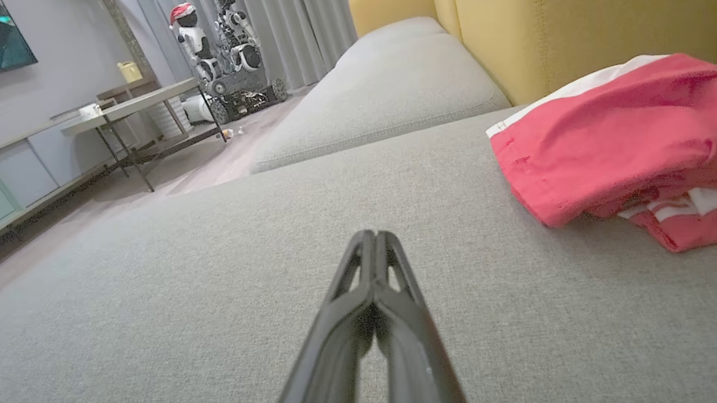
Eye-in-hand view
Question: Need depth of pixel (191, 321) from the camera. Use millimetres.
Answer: Pixel (191, 321) sits about 315 mm away.

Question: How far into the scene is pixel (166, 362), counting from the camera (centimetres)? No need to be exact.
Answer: The camera is 29 cm from pixel (166, 362).

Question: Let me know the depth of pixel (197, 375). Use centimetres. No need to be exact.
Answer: The depth is 27 cm.

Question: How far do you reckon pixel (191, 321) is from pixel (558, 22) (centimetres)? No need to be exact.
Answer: They're about 63 cm apart.

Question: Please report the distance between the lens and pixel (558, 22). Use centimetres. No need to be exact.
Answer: The depth is 58 cm.

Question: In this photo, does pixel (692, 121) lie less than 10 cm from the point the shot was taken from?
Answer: no

